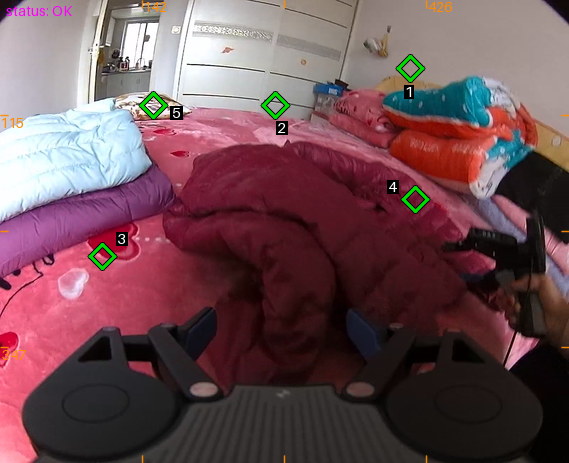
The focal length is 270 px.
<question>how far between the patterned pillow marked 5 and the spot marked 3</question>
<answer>About 87.3 cm</answer>
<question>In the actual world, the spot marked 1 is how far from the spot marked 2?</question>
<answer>About 131.0 cm</answer>
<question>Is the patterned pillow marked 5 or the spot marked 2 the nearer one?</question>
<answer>The patterned pillow marked 5</answer>
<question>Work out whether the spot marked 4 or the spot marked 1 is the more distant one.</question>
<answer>The spot marked 1</answer>
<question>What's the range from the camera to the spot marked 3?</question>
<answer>About 27.1 cm</answer>
